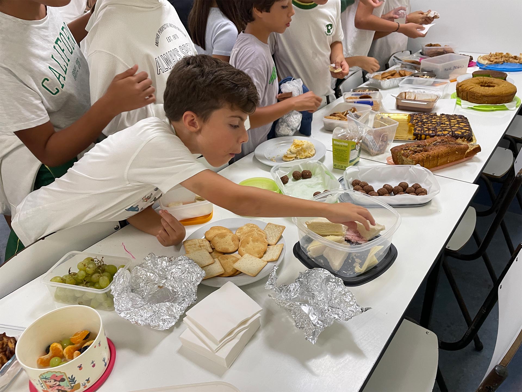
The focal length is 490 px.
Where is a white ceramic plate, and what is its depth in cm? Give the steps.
Pixel: (241, 276)
Opposite edges: (208, 224), (265, 276)
Span in pixels = √((265 − 208)² + (276 − 224)²) = 77 px
True span ≈ 18.3 cm
Distance from the camera = focal length × true span / span in pixels = 490 × 18.3 / 77 = 116.5 cm
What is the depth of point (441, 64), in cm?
241.6
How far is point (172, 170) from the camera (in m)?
1.144
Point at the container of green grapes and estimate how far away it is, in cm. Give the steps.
Pixel: (84, 278)
Opposite edges: (42, 282), (128, 267)
Span in pixels = √((128 − 42)² + (282 − 267)²) = 87 px
True span ≈ 19.6 cm
Distance from the camera = focal length × true span / span in pixels = 490 × 19.6 / 87 = 110.4 cm
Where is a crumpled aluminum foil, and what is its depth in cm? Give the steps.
Pixel: (314, 300)
Opposite edges: (264, 286), (370, 308)
Span in pixels = √((370 − 264)² + (308 − 286)²) = 108 px
True span ≈ 22.7 cm
Distance from the camera = focal length × true span / span in pixels = 490 × 22.7 / 108 = 103.0 cm
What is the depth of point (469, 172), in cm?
158.0
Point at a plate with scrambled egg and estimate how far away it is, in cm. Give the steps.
Pixel: (289, 150)
Opposite edges: (254, 153), (326, 147)
Span in pixels = √((326 − 254)² + (153 − 147)²) = 72 px
True span ≈ 25.4 cm
Distance from the camera = focal length × true span / span in pixels = 490 × 25.4 / 72 = 172.9 cm
